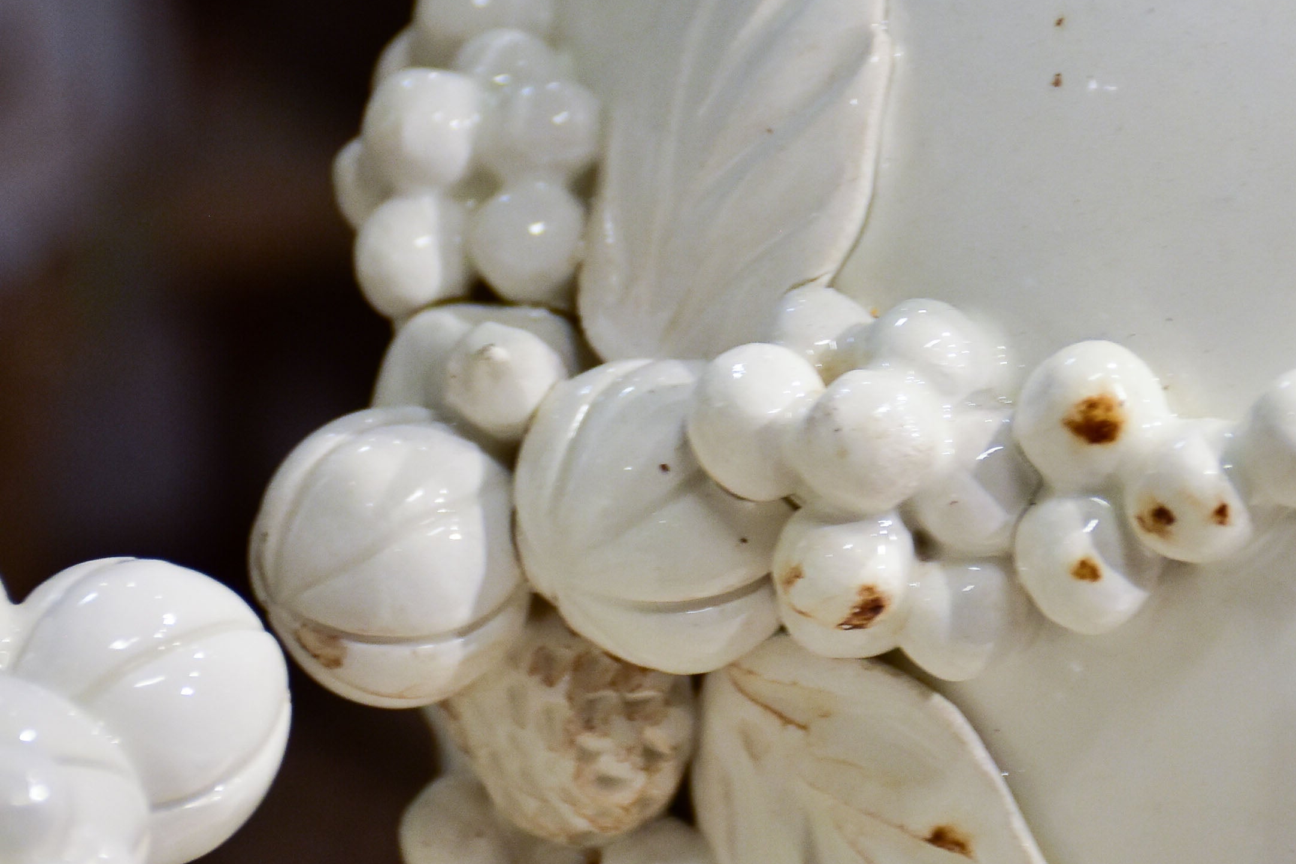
Would you mind estimating how wide the round berry @ x=873, y=440 is? (Unit: centimeters) Use a full sentence.
Answer:
The round berry @ x=873, y=440 has a width of 2 cm.
